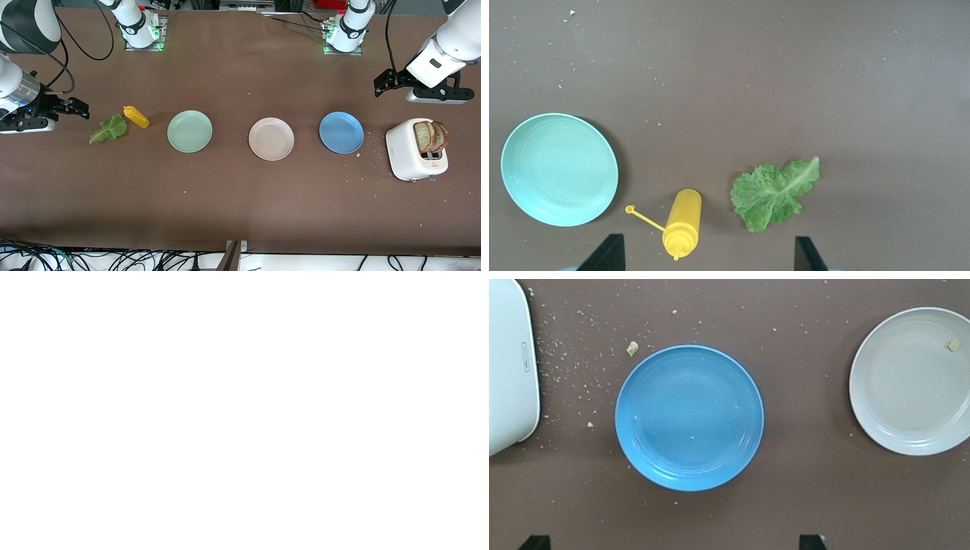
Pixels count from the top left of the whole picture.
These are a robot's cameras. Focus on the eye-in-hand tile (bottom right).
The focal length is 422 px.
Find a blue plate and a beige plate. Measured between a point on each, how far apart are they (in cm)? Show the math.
Blue plate: pixel (690, 416), depth ≈ 57.9 cm
Beige plate: pixel (922, 381), depth ≈ 57.1 cm
Gap across the image ≈ 32.1 cm
Depth gap = 57.9 - 57.1 = 0.8 cm
Total distance = √(gap across the image² + depth gap²) = √(32.1² + 0.8²) = 32.1 cm
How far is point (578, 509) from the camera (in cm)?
60.1
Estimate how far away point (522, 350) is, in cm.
52.2
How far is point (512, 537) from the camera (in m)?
0.606
